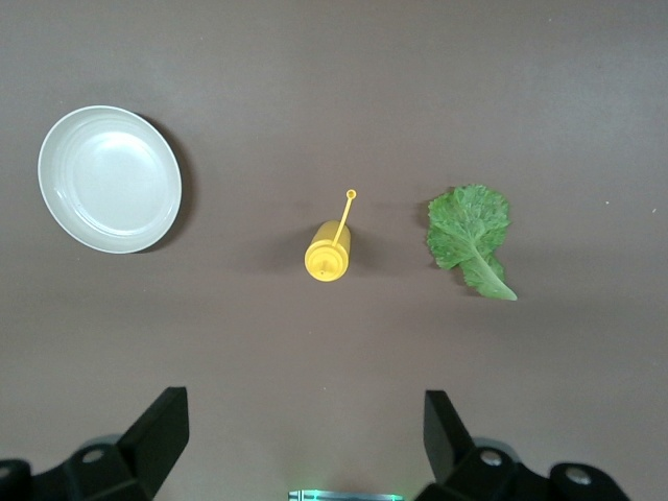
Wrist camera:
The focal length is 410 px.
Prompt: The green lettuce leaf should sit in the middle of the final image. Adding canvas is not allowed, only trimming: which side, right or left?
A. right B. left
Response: B

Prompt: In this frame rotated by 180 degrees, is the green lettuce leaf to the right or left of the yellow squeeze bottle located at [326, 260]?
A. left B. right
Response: A

